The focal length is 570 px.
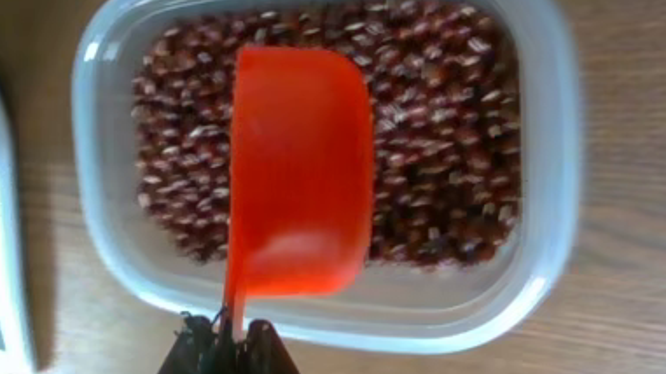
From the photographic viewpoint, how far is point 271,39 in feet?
0.639

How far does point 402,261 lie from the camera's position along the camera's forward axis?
0.201m

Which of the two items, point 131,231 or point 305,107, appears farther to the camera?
point 131,231

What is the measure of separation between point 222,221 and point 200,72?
5.6cm

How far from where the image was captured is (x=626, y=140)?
8.11 inches

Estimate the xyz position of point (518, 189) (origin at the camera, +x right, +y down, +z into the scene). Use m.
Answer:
(0.055, 0.000, 0.184)

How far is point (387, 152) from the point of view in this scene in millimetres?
198

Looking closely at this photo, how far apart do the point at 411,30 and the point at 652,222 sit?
103 millimetres

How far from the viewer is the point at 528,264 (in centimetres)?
15.2

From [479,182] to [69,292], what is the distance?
251mm

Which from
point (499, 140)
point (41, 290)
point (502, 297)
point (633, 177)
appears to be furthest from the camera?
point (41, 290)

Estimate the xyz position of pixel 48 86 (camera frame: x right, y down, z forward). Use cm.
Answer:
(-16.3, -5.7, 30.2)

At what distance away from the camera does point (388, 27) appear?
184 millimetres

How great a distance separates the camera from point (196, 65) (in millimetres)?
200

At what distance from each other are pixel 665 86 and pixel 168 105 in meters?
0.167

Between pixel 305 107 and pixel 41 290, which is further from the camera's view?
pixel 41 290

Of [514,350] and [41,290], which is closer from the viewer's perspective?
[514,350]

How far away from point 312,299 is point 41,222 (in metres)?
0.218

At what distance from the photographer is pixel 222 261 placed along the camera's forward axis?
0.213m

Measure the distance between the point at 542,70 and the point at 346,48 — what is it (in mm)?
68

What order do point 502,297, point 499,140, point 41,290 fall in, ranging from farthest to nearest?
point 41,290
point 499,140
point 502,297

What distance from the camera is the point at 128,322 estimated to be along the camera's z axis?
309 millimetres

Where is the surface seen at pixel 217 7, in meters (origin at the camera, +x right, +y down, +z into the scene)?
(-0.040, -0.062, 0.188)
